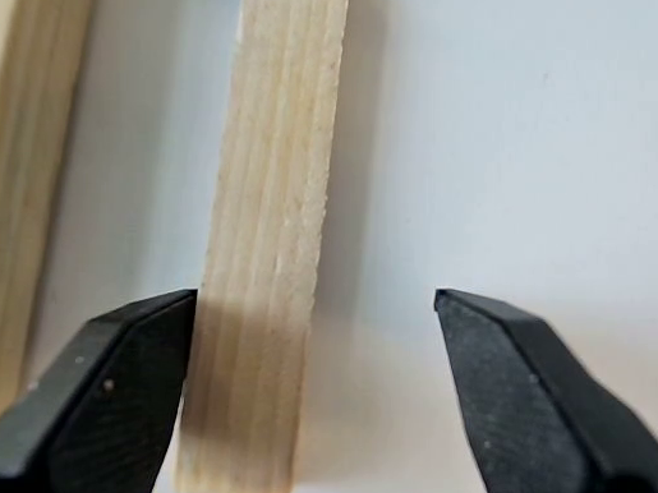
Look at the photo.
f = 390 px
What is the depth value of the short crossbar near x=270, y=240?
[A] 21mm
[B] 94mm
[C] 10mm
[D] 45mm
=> B
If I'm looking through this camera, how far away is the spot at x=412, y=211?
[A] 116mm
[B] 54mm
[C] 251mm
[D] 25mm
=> A
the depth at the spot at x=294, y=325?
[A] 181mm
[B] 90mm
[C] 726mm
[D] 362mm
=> B
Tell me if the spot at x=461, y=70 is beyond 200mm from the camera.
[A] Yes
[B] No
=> B
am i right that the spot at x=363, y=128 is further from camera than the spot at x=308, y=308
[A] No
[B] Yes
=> B
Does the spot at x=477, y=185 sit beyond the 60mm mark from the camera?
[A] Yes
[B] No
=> A
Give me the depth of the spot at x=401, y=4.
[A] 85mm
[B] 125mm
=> B
